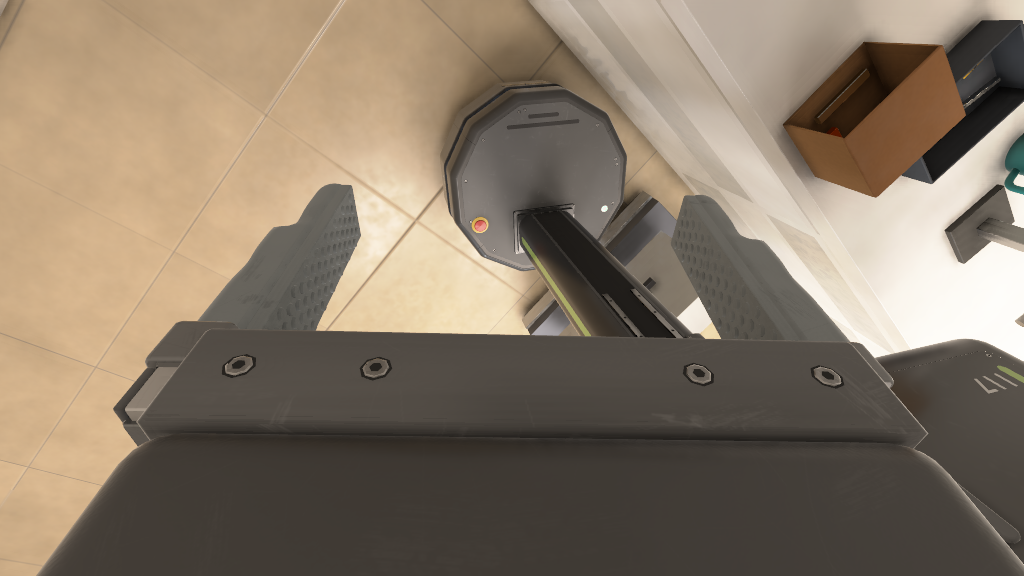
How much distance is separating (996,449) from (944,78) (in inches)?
18.39

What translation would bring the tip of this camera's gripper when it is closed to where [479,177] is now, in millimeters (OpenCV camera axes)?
(-88, -267, 1066)

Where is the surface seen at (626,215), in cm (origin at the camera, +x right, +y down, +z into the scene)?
(39.8, -25.2, 161.5)

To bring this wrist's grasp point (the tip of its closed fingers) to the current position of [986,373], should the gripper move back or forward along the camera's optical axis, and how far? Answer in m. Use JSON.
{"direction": "forward", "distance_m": 0.233}

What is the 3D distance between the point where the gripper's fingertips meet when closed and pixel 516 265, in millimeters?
1226

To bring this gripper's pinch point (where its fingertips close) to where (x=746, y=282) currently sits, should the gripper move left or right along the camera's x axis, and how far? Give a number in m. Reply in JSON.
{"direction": "right", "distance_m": 0.057}

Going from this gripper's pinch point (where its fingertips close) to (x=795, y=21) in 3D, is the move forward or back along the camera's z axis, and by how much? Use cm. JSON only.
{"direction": "forward", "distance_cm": 42.4}

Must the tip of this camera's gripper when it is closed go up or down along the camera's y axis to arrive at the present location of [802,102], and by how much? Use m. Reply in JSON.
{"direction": "up", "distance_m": 0.232}

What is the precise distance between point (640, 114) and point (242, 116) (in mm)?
1117

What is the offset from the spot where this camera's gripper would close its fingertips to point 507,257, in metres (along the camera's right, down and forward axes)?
(-0.016, -0.064, 1.203)

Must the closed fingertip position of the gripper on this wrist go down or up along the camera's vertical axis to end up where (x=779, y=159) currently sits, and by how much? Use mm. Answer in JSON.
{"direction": "up", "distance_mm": 169}

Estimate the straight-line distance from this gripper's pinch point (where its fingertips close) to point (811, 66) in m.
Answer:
0.665

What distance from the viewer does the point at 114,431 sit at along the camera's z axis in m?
1.608

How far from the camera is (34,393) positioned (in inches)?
58.02

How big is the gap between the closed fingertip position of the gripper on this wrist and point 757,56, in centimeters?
59.9

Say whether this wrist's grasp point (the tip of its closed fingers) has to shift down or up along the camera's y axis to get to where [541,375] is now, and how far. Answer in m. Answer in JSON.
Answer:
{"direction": "down", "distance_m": 0.039}

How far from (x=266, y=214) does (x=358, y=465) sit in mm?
1529

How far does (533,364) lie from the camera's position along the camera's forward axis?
0.074 m

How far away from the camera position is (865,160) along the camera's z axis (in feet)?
1.931

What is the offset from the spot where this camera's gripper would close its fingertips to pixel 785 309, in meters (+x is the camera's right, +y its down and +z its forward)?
(0.061, 0.030, -0.055)
